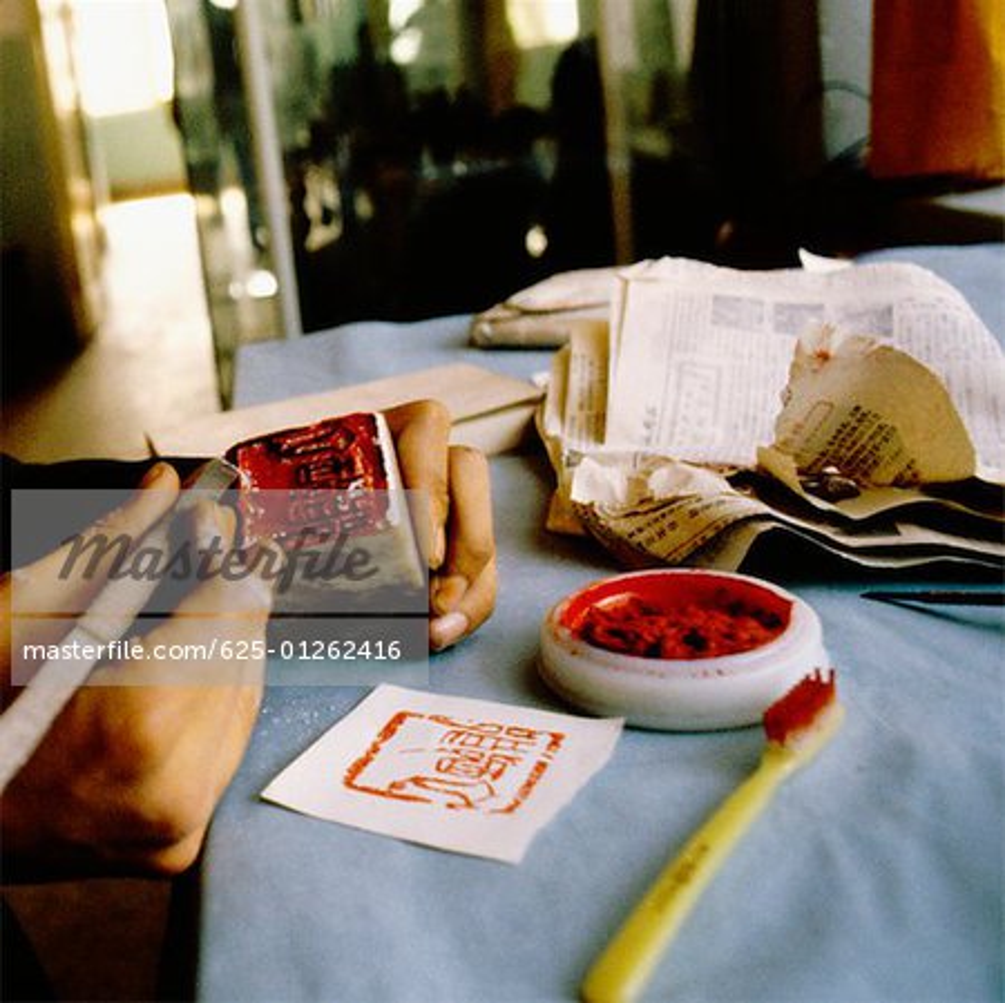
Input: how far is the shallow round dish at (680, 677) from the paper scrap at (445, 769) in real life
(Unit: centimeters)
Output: 7.0
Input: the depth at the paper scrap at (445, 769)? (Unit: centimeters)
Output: 51.8
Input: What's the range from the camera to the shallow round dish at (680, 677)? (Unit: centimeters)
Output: 52.0
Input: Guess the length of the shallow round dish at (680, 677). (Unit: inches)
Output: 3.2
